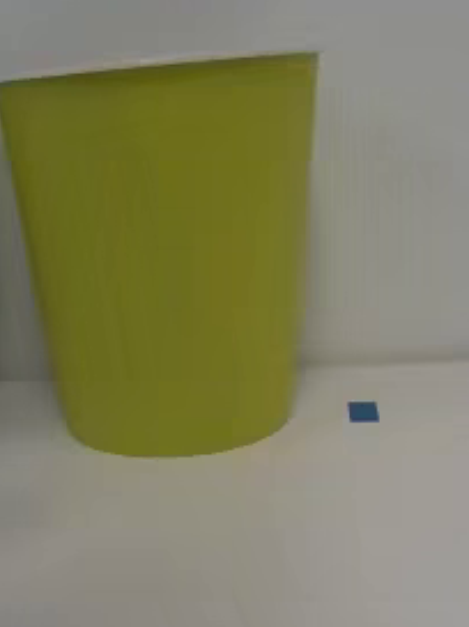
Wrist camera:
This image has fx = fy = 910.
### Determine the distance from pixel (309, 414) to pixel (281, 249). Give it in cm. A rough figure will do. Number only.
13

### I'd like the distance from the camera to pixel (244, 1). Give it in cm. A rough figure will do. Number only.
66

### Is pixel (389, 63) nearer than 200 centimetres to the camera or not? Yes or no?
Yes.

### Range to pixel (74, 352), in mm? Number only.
564

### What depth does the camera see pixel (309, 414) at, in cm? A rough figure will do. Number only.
63

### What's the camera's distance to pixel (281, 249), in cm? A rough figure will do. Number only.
57

